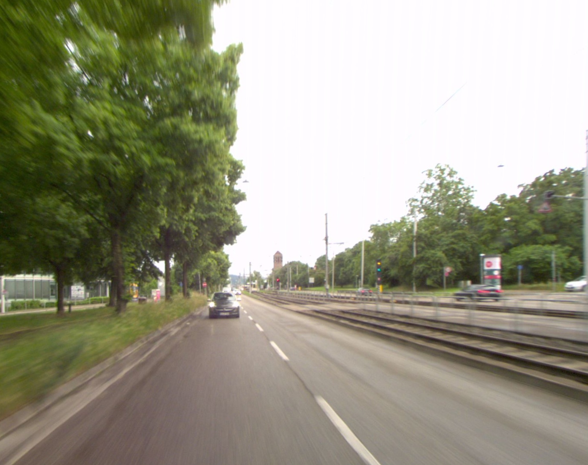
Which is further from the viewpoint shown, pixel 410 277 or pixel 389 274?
pixel 389 274

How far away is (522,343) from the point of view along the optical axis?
422 inches

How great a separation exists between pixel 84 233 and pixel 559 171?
63015mm

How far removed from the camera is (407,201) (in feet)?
232

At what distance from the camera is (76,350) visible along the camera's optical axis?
512 centimetres

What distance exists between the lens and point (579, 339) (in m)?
10.2

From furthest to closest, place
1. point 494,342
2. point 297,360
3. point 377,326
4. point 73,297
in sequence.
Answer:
point 73,297, point 377,326, point 494,342, point 297,360

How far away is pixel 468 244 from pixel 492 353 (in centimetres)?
4717

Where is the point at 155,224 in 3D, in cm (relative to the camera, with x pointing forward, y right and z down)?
(1467, -544, -31)

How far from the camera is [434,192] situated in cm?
6808

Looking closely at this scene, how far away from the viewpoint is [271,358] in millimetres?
8338

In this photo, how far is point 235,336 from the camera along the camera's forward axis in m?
13.1

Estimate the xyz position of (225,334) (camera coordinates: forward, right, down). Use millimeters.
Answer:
(12853, -2382, 3457)

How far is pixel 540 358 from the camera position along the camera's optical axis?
8967mm

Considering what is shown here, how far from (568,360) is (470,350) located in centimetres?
168

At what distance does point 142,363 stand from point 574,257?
53.3 metres

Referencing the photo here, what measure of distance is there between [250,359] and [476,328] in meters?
8.34

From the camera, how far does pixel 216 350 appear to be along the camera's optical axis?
10.0m

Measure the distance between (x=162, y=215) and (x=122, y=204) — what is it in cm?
404

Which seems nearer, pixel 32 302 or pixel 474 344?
pixel 474 344

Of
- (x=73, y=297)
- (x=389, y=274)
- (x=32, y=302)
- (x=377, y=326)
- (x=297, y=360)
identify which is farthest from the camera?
(x=389, y=274)

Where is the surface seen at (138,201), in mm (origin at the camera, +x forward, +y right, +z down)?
(13340, -5545, -1115)

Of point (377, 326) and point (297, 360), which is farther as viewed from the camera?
point (377, 326)
